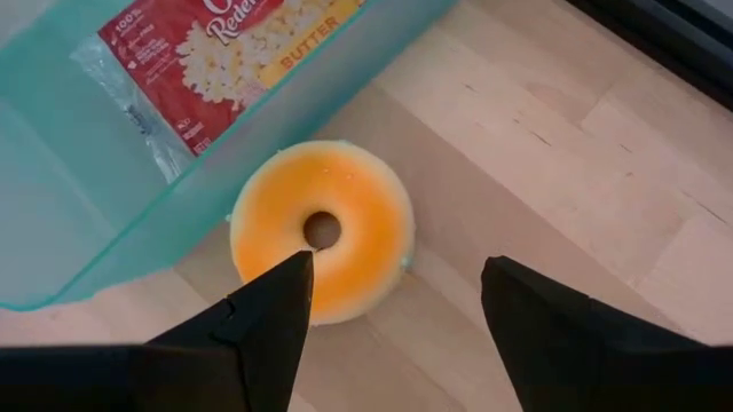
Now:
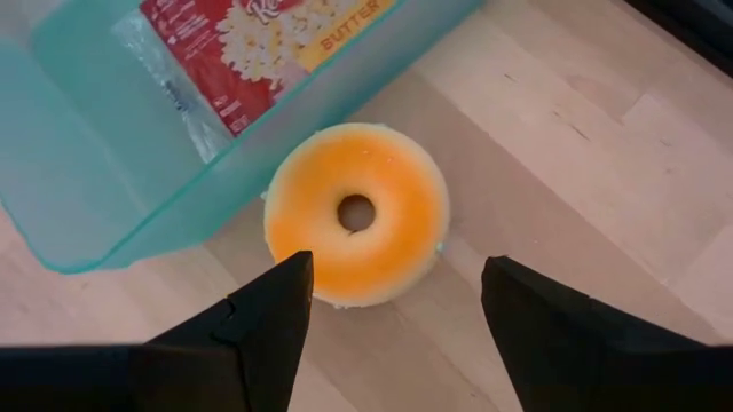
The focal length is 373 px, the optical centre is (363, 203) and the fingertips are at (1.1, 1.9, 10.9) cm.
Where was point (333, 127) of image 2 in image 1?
[295, 146]
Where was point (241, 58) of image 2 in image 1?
[202, 80]
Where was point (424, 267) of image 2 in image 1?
[390, 282]
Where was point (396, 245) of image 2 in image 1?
[362, 260]
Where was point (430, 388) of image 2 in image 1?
[405, 401]
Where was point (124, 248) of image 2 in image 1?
[88, 276]
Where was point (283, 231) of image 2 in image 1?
[250, 251]
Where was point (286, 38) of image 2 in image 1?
[247, 58]
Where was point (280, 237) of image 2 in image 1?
[247, 257]
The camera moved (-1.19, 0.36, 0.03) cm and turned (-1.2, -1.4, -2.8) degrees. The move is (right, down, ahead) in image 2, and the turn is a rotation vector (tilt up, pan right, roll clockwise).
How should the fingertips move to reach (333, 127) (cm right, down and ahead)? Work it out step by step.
In image 1: (295, 146)
Lens distortion: small
Without the rotation = (295, 146) rotated by (1.2, 1.4, 2.8) degrees = (307, 135)
Disparity in x = 307 - 333 = -26 px
Pixels from centre = 307 - 363 = -56 px
Depth = (focal length × move right - pixels from centre × move ahead) / disparity = (373 × (-1.19) - (-56) × 0.03) / (-26) = (-443.87 - (-1.68)) / (-26) = -442.19 / (-26) = 17.0 cm
Right of the camera = (x - centre x) × depth / focal length = (333 - 363) × 17.0 / 373 = -1.4 cm
Down from the camera = (y - centre y) × depth / focal length = (127 - 203) × 17.0 / 373 = -3.5 cm
Offset = (right, down, depth) - fingertips = (-1.4, -3.5, 17.0) - (1.1, 1.9, 10.9) = (-2.5, -5.4, 6.1) cm
Between the fingers? no
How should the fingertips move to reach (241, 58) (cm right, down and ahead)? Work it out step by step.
In image 1: (202, 80)
Lens distortion: small
Without the rotation = (202, 80) rotated by (1.2, 1.4, 2.8) degrees = (218, 65)
Disparity in x = 218 - 241 = -23 px
Pixels from centre = 218 - 363 = -145 px
Depth = (focal length × move right - pixels from centre × move ahead) / disparity = (373 × (-1.19) - (-145) × 0.03) / (-23) = (-443.87 - (-4.35)) / (-23) = -439.52 / (-23) = 19.1 cm
Right of the camera = (x - centre x) × depth / focal length = (241 - 363) × 19.1 / 373 = -6.2 cm
Down from the camera = (y - centre y) × depth / focal length = (58 - 203) × 19.1 / 373 = -7.4 cm
Offset = (right, down, depth) - fingertips = (-6.2, -7.4, 19.1) - (1.1, 1.9, 10.9) = (-7.3, -9.3, 8.2) cm
Between the fingers? no
